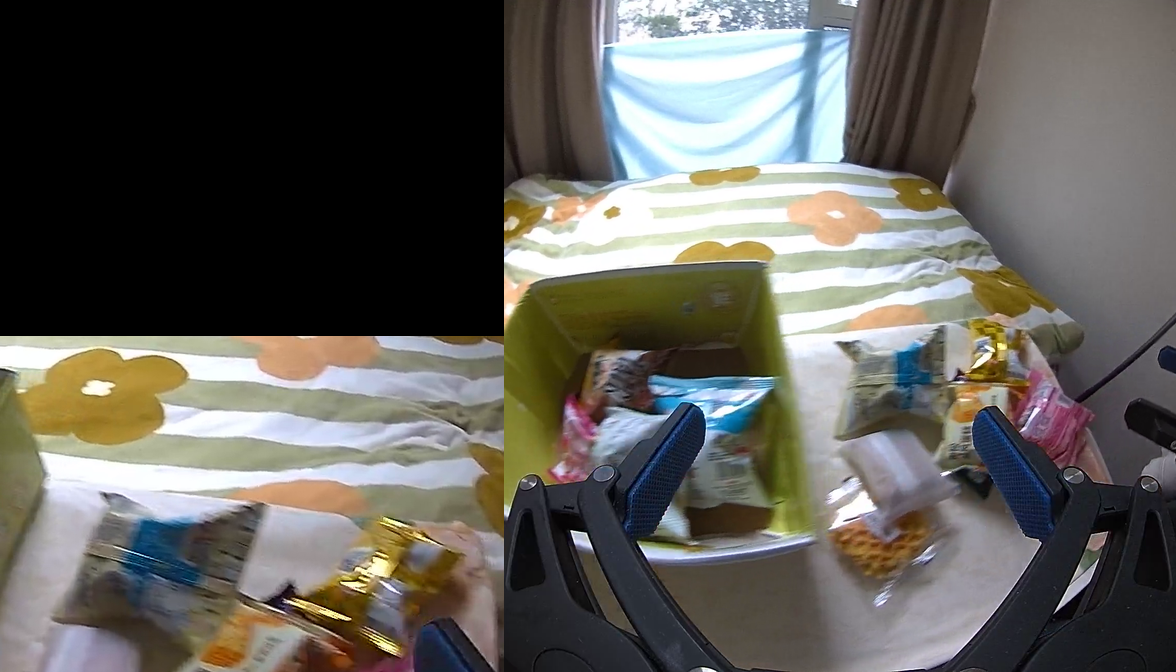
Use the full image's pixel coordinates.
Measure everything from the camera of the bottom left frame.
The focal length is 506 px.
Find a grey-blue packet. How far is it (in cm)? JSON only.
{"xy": [166, 561], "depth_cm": 33.3}
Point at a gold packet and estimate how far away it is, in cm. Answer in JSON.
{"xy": [387, 578], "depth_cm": 33.0}
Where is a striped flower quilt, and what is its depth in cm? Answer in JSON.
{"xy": [281, 381], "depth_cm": 84.2}
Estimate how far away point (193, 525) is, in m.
0.34
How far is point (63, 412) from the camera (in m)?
0.80
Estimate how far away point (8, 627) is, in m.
0.36
